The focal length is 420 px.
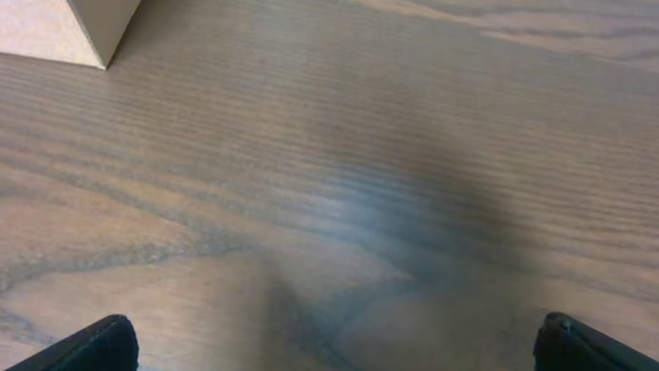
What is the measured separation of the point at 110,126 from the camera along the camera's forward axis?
21.3 cm

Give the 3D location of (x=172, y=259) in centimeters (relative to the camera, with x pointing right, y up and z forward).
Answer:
(-7.0, -3.3, 18.3)

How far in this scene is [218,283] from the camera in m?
0.180

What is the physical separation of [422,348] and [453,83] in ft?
0.513

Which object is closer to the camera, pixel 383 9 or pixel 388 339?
pixel 388 339

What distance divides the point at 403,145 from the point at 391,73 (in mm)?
52

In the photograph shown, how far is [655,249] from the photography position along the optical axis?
0.210 m

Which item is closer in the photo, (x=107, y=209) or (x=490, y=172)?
(x=107, y=209)

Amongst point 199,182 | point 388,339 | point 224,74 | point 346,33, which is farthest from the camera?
point 346,33

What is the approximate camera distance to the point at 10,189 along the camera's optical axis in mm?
192

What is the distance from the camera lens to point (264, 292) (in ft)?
0.592

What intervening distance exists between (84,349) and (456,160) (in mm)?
192

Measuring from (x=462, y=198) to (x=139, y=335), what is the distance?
0.534ft

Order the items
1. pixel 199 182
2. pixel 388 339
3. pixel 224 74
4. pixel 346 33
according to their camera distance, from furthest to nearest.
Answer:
1. pixel 346 33
2. pixel 224 74
3. pixel 199 182
4. pixel 388 339

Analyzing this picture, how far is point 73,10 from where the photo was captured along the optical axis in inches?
7.85

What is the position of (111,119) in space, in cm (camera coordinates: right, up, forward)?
(-11.3, 3.4, 21.6)

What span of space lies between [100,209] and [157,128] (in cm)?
5.1

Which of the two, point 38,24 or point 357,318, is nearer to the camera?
point 357,318

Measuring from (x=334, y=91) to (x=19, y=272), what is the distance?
6.90 inches

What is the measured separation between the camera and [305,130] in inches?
8.81

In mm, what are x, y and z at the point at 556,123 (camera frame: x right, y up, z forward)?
(135, 37, 245)

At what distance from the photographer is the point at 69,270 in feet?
0.580

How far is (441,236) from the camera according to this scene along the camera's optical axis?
0.662ft
